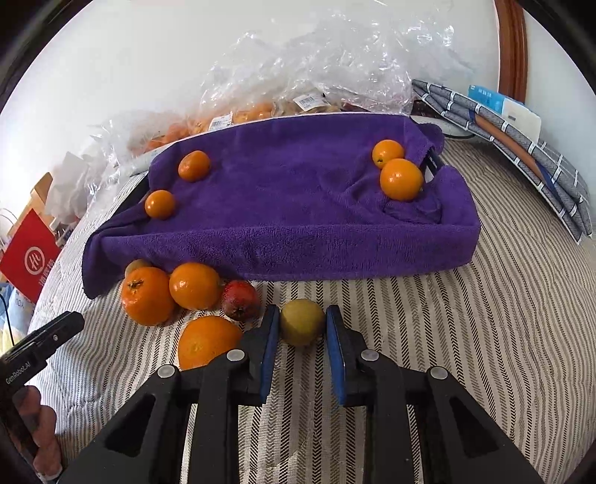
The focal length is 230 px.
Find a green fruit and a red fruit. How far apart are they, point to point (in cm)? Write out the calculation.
Green fruit: pixel (302, 321), depth ≈ 10.5 cm
Red fruit: pixel (241, 299), depth ≈ 12.2 cm
Gap in the image plane ≈ 3.4 cm
Depth gap = 12.2 − 10.5 = 1.7 cm
Straight-line distance = √(gap in the image plane² + depth gap²) = √(3.4² + 1.7²) = 3.8 cm
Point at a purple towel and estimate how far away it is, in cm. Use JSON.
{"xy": [298, 208], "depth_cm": 18.0}
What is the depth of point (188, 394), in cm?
6.0
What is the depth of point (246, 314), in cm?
12.5
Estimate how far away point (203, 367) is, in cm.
7.2
